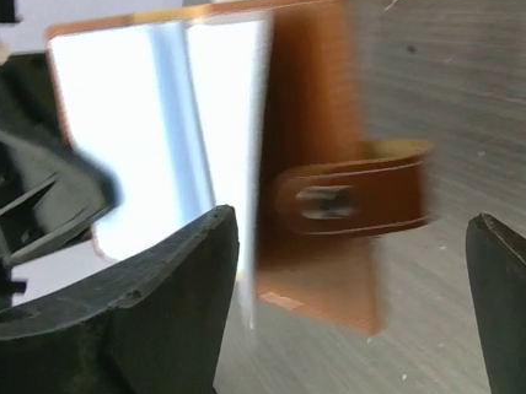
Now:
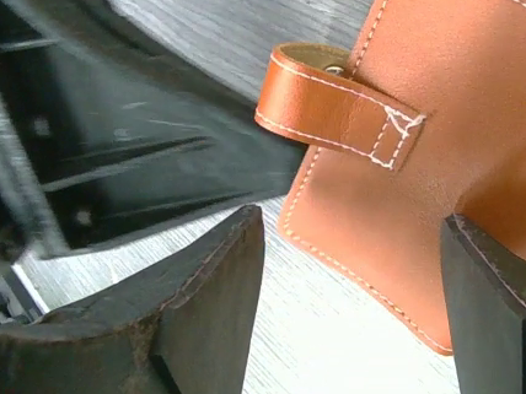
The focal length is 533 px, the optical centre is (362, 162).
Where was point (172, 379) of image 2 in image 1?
on the gripper
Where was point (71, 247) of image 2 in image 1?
moved
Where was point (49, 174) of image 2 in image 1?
moved
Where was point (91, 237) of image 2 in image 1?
moved
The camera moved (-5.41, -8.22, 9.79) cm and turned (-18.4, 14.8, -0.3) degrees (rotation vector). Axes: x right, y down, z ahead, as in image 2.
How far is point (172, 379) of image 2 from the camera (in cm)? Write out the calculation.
Same point in image 1: it moves with the camera, so can't triangulate
Depth ~ 7.9 cm
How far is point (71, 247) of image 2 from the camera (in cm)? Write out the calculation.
Same point in image 1: it moved, so can't triangulate
Depth ~ 15.2 cm
